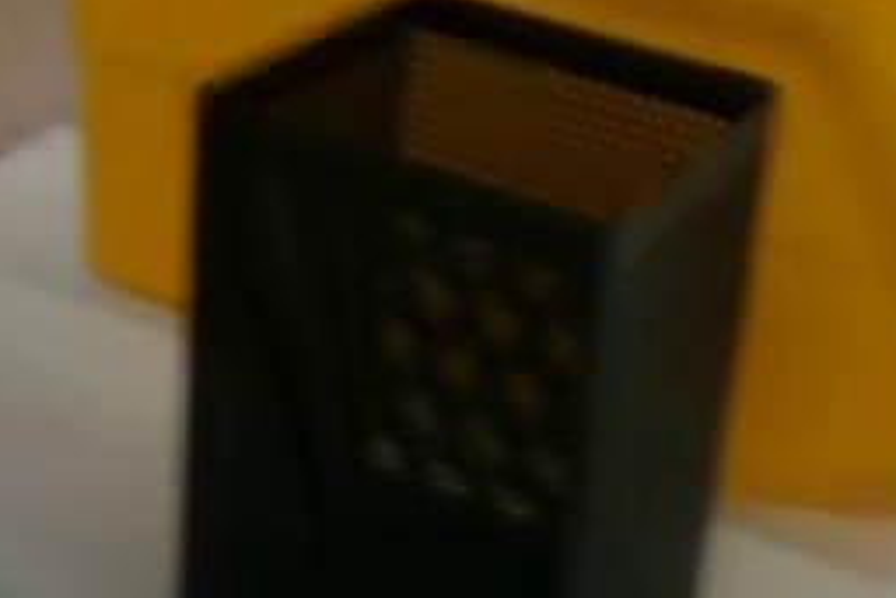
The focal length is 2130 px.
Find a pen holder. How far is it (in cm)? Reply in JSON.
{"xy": [481, 215], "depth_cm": 30.6}
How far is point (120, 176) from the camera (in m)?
0.48
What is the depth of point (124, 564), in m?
0.40
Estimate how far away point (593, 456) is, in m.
0.32
